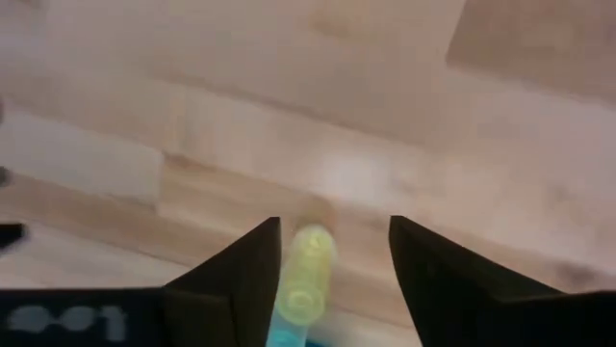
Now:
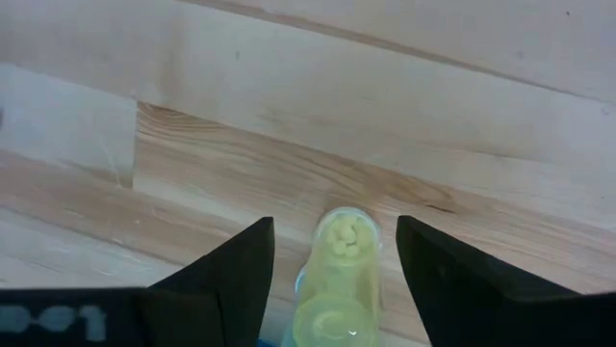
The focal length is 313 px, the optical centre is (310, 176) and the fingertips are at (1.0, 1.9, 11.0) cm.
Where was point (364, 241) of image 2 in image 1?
[324, 247]
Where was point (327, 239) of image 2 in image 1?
[300, 248]
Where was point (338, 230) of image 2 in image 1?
[307, 240]
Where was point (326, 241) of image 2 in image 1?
[299, 249]
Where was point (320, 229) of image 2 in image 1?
[295, 240]
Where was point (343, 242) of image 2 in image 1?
[310, 248]
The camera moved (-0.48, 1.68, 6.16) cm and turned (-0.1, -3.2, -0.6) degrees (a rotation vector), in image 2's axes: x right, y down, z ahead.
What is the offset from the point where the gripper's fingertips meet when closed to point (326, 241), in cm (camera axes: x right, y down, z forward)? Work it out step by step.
Same point in image 1: (299, 249)
Lens distortion: small, but the parallax is too slight for a reliable depth
Depth by eye ≈ 13.0 cm
Right of the camera = (x - centre x) × depth / focal length = (326 - 310) × 13.0 / 313 = 0.7 cm
Down from the camera = (y - centre y) × depth / focal length = (241 - 176) × 13.0 / 313 = 2.7 cm
From the fingertips = (right, down, depth) - fingertips = (0.7, 2.7, 13.0) - (1.0, 1.9, 11.0) = (-0.3, 0.8, 2.0) cm
Would the fingertips close on that exact spot? no
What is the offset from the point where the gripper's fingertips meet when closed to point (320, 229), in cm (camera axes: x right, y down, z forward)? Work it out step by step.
Same point in image 1: (295, 240)
Lens distortion: small, but the parallax is too slight for a reliable depth
Depth by eye ≈ 13.7 cm
Right of the camera = (x - centre x) × depth / focal length = (320 - 310) × 13.7 / 313 = 0.4 cm
Down from the camera = (y - centre y) × depth / focal length = (229 - 176) × 13.7 / 313 = 2.3 cm
From the fingertips = (right, down, depth) - fingertips = (0.4, 2.3, 13.7) - (1.0, 1.9, 11.0) = (-0.6, 0.4, 2.7) cm
Would the fingertips close on that exact spot? no
